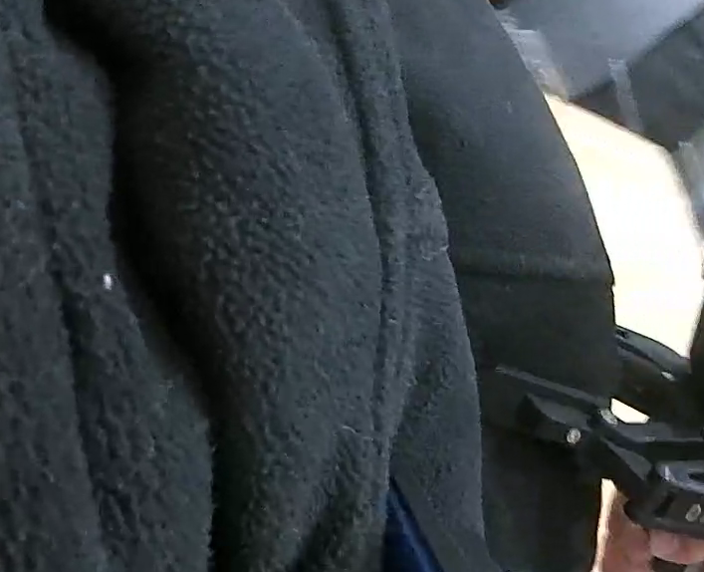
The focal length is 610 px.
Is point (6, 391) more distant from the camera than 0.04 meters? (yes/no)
yes

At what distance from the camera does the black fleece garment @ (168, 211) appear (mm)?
71 millimeters

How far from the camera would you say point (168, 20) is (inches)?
2.7 inches

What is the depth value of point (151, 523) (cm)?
6.6 centimeters

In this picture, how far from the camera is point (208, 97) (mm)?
71 millimeters

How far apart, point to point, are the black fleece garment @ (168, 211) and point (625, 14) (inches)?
85.2 inches

